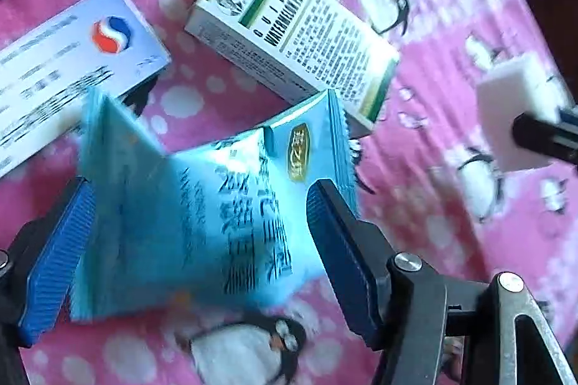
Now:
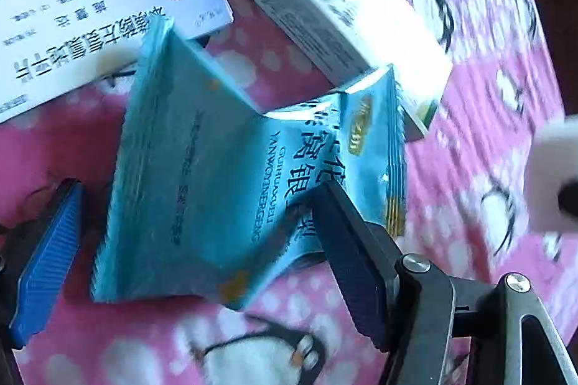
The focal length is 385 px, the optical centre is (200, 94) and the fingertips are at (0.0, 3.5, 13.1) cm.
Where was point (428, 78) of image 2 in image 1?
[368, 75]
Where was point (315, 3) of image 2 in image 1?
[239, 32]
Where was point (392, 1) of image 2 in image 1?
[320, 9]
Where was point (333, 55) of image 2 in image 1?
[269, 73]
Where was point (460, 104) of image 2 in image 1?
[424, 82]
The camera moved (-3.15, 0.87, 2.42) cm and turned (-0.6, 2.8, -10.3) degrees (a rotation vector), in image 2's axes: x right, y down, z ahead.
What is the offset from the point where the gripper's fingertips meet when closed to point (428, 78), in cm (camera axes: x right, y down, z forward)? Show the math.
In image 1: (368, 75)
Lens distortion: too large to triangulate
Depth by eye ≈ 15.6 cm
Right of the camera ≈ 10.6 cm
Down from the camera ≈ -0.8 cm
Offset = (right, down, depth) − fingertips = (10.6, -0.8, 15.6) − (0.0, 3.5, 13.1) = (10.6, -4.3, 2.5) cm
If I closed now, would that point be between the fingertips? no
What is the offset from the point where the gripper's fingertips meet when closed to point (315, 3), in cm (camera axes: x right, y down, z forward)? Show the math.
In image 1: (239, 32)
Lens distortion: small
With the camera's turn undone = (239, 32) rotated by (0.6, -2.8, 10.3) degrees = (231, 34)
Parallax in x = 231 − 315 = -84 px
Pixels from centre = 231 − 200 = 31 px
Depth = (focal length × move right − pixels from centre × move ahead) ÷ parallax = (385 × (-3.15) − 31 × 2.42) ÷ (-84) = (-1212.75 − 75.02) ÷ (-84) = -1287.77 ÷ (-84) = 15.3 cm
Right of the camera ≈ 4.8 cm
Down from the camera ≈ -3.8 cm
Offset = (right, down, depth) − fingertips = (4.8, -3.8, 15.3) − (0.0, 3.5, 13.1) = (4.8, -7.3, 2.2) cm
If I closed now, would that point be between the fingertips? no
